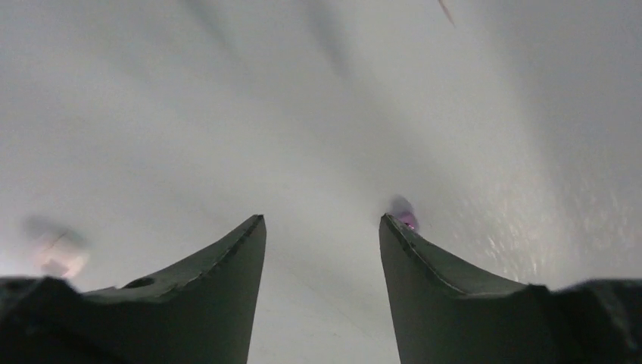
Check whether the spot at (257, 231) lies at a greater depth than the spot at (226, 168). Write 1 for yes and 0 for no.
0
Would the spot at (42, 243) be farther from the viewpoint than the spot at (384, 67)? Write 1 for yes and 0 for no.
1
What's the depth to the spot at (492, 72)? In centimetres, please.
about 15.6 centimeters
Taking depth into account, what's the distance between the spot at (42, 243) and the spot at (558, 49)? In centimetres, please.
about 43.0 centimeters
Guess how far the spot at (558, 49) is from the lens. In centimetres, please.
about 14.5 centimeters
